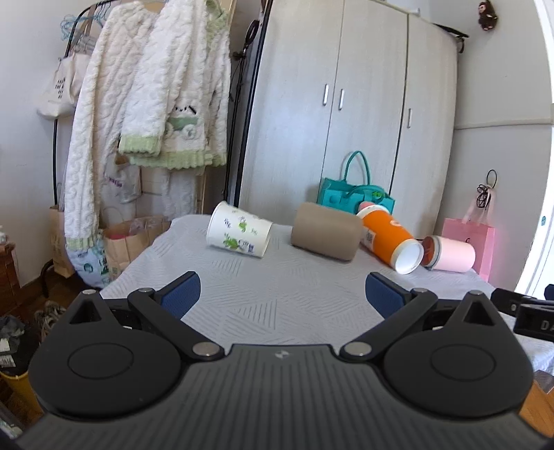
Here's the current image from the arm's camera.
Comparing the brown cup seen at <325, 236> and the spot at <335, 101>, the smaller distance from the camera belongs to the brown cup seen at <325, 236>.
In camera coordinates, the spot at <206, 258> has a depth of thirty-three centimetres.
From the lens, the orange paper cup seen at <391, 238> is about thirty-nine centimetres away.
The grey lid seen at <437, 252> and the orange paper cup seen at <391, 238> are ten centimetres apart.
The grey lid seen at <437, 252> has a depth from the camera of thirty-nine centimetres.
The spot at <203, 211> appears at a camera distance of one hundred twenty-five centimetres.
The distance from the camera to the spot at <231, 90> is one hundred twenty-four centimetres.
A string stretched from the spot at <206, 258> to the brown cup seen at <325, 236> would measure eighteen centimetres.
